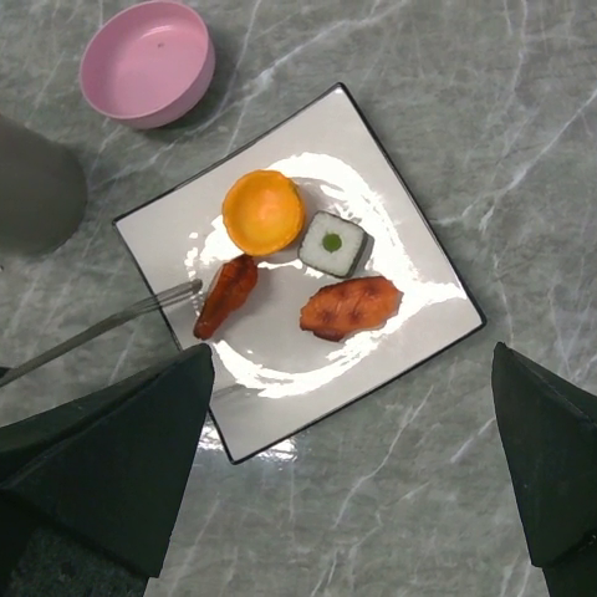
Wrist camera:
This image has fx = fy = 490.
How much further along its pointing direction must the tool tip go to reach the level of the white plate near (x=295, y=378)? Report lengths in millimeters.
Still 106 millimeters.

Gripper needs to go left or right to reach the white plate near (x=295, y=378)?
Left, no doubt.

